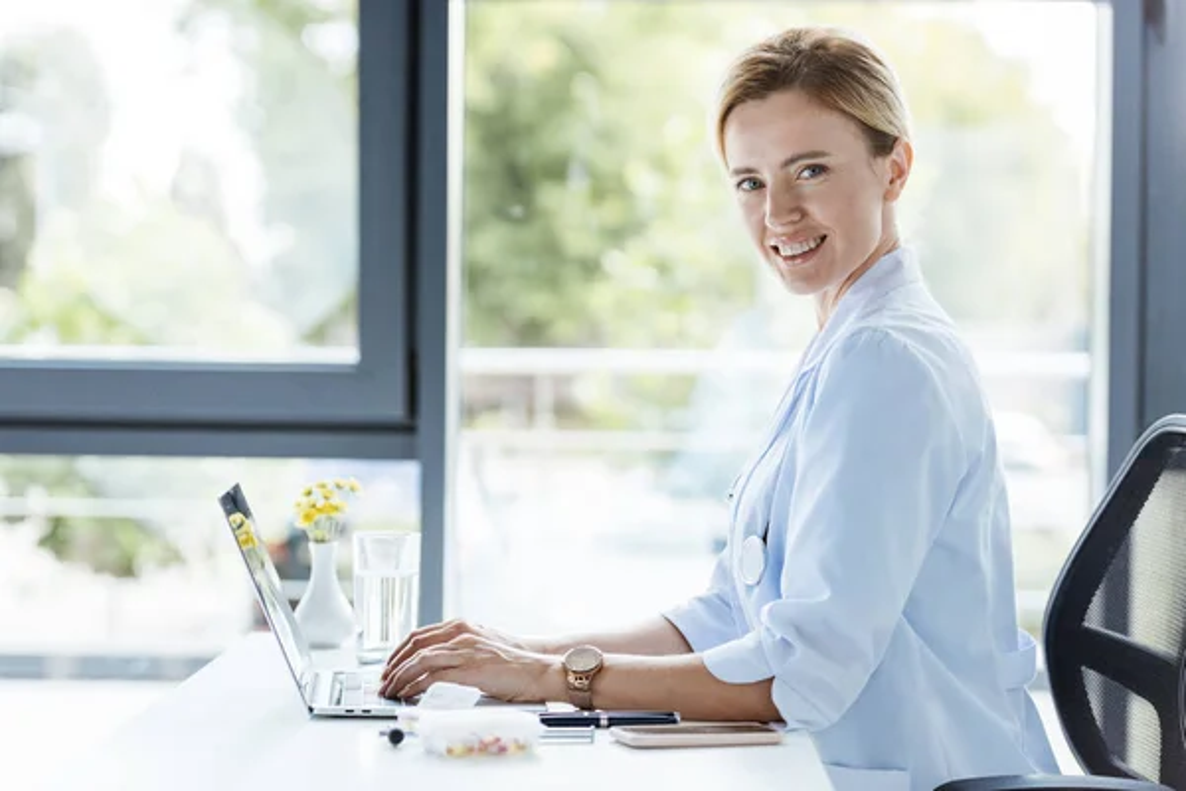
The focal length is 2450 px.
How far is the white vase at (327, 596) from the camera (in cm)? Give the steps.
Opposite edges: (309, 542), (334, 648)
Actual size parallel to the image plane ≈ 12.6 cm
Size in pixels = √((334 - 309)² + (648 - 542)²) = 109 px
Depth = focal length × actual size / size in pixels = 2450 × 12.6 / 109 = 283.2 cm
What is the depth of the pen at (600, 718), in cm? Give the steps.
Opposite edges: (539, 719), (679, 719)
Actual size parallel to the image plane ≈ 13.7 cm
Size in pixels = 679 - 539 = 140 px
Depth = focal length × actual size / size in pixels = 2450 × 13.7 / 140 = 239.8 cm
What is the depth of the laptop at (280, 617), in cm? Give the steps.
Opposite edges: (224, 491), (390, 718)
Actual size parallel to the image plane ≈ 29.4 cm
Size in pixels = √((390 - 224)² + (718 - 491)²) = 281 px
Depth = focal length × actual size / size in pixels = 2450 × 29.4 / 281 = 256.3 cm
